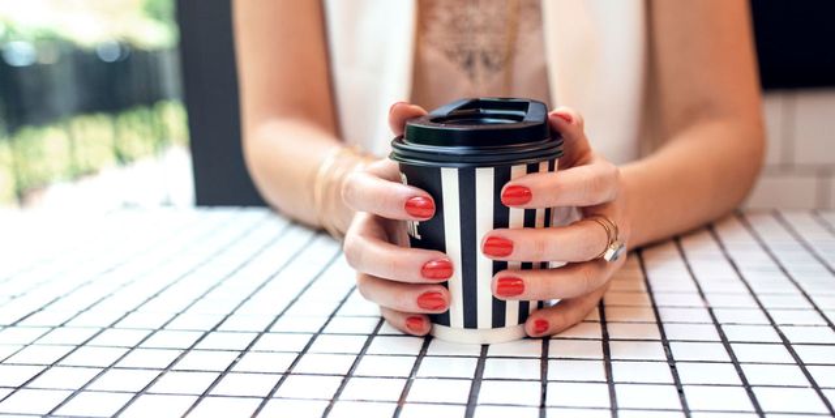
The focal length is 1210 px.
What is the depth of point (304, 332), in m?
0.68
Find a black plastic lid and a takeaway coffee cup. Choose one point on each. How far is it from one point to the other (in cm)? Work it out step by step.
Black plastic lid: at (479, 135), depth ≈ 59.8 cm
Takeaway coffee cup: at (475, 205), depth ≈ 61.6 cm
Difference across the image ≈ 3.5 cm
Depth difference = 61.6 − 59.8 = 1.8 cm
Straight-line distance = √(difference across the image² + depth difference²) = √(3.5² + 1.8²) = 3.9 cm
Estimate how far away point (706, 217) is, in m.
0.91
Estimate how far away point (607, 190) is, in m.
0.67
